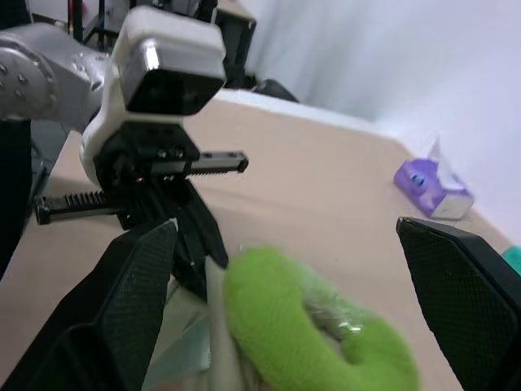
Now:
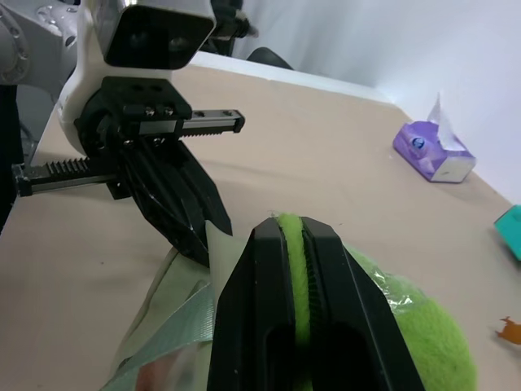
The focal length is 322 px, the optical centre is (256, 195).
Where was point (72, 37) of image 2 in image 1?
[98, 82]
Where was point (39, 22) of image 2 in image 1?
[71, 69]
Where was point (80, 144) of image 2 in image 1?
[96, 178]
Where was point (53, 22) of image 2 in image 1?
[83, 69]
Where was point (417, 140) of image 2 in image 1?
[417, 177]
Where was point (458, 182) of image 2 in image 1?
[457, 220]
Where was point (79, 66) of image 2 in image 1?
[102, 111]
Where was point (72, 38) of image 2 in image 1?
[98, 83]
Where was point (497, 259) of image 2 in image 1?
hidden
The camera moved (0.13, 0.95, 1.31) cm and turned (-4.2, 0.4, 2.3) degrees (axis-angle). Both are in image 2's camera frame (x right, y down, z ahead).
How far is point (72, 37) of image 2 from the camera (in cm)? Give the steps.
Same point in image 1: (98, 82)
Lens distortion: small
With the camera's turn undone = (98, 82) rotated by (4.2, -0.4, -2.3) degrees = (86, 61)
Shift in y = 61 − 37 = 24 px
Pixels from centre = 61 − 195 = -134 px
Depth = (focal length × move down − pixels from centre × move ahead) / shift = (322 × 0.95 − (-134) × 1.31) / 24 = (305.9 − (-175.54)) / 24 = 481.44 / 24 = 20.1 cm
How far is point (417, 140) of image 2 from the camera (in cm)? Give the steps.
Same point in image 1: (417, 177)
Lens distortion: small
With the camera's turn undone = (417, 177) rotated by (4.2, -0.4, -2.3) degrees = (414, 147)
Shift in y = 147 − 140 = 7 px, too small to triangulate
Estimated depth ≈ 56.7 cm
